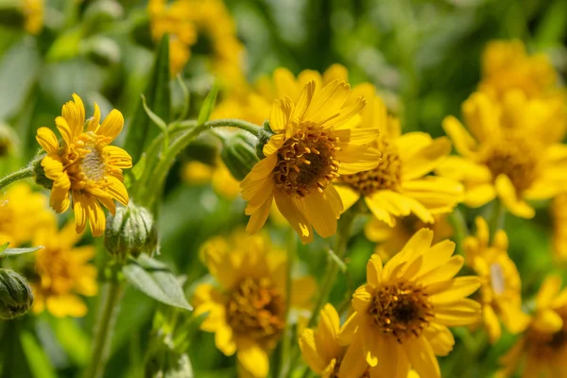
1. Distance between the green leaf near (153, 102) and the flower bud near (130, 231) please
(in centimetres) Answer in a sentence.
I get 6.4cm.
2. The green leaf near (153, 102) is how far from the camera? (in centimetres) Tell me briefly.
Around 37.5cm.
3. distance from the point at (256, 186) to the point at (32, 6)? (in centimetres) Tell me briefly.
Best guess: 18.3cm.
4. what is distance of the flower bud near (130, 231) to the camera
(in centimetres) Tell me briefly.
Depth: 32.5cm.
5. How far off is the point at (256, 186) from whoever took this picture? (in centimetres) Answer in a sentence.
Its depth is about 31.1cm.
6. Say the depth of the point at (522, 139). (in centimetres) Tell me briefly.
Close to 46.1cm.
7. Which of the point at (343, 136) and the point at (32, 6) is the camera farther from? Answer in a sentence.
The point at (32, 6) is further.
